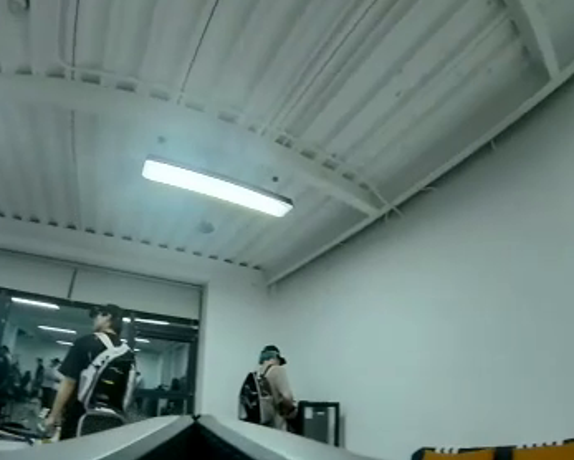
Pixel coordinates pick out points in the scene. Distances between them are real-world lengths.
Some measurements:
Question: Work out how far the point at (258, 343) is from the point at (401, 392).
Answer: 183.5 centimeters

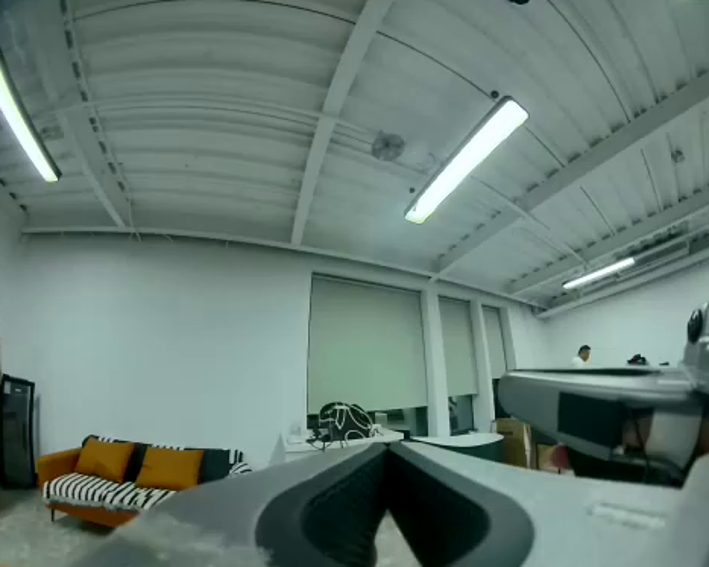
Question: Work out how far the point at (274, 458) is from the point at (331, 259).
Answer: 209.0 centimeters

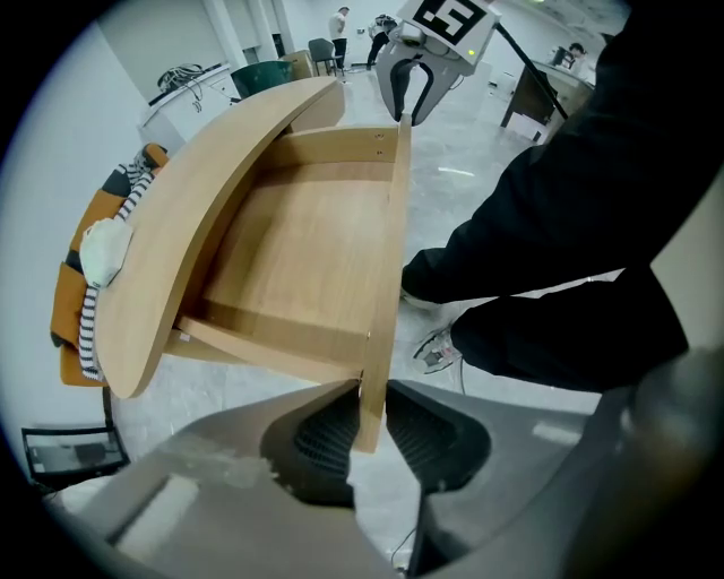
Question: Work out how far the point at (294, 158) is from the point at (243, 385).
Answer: 68.5 centimeters

